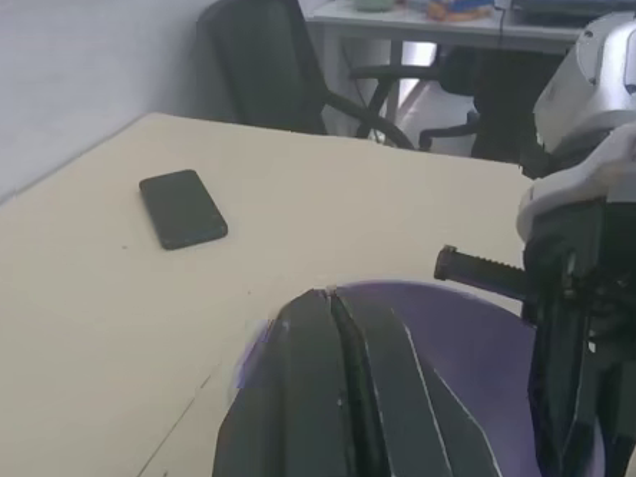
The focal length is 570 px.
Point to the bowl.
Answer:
(477, 347)

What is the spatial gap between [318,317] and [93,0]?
811 mm

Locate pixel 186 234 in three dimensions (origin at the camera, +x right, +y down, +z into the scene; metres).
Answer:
(-0.131, -0.004, 0.564)

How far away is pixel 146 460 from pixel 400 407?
32.4 centimetres

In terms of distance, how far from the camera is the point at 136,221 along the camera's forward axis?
0.621 m

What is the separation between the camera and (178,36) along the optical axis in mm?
906

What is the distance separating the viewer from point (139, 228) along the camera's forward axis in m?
0.606

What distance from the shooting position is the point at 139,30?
2.749 ft

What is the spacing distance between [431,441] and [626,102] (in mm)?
203

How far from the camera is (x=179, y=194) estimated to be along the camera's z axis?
2.081ft

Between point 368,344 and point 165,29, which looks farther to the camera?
point 165,29

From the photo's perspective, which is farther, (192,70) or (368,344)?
(192,70)

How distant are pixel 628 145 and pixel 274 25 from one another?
955mm

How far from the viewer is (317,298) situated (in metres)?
0.084

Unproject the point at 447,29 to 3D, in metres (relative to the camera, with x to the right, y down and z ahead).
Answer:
(0.261, -0.423, 1.187)

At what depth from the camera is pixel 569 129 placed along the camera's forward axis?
0.778 feet

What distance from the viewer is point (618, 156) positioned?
0.623 feet
